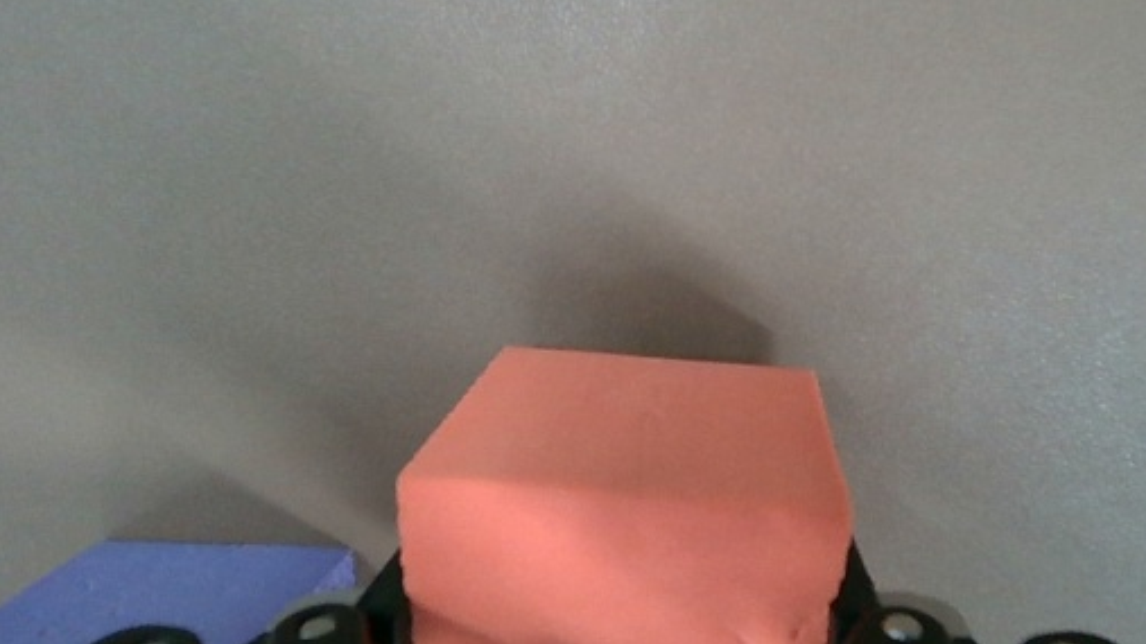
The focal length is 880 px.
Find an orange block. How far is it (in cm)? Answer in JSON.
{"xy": [624, 525], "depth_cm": 11.5}
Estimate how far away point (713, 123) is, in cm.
18.1
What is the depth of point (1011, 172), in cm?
18.0
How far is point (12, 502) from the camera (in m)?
0.199
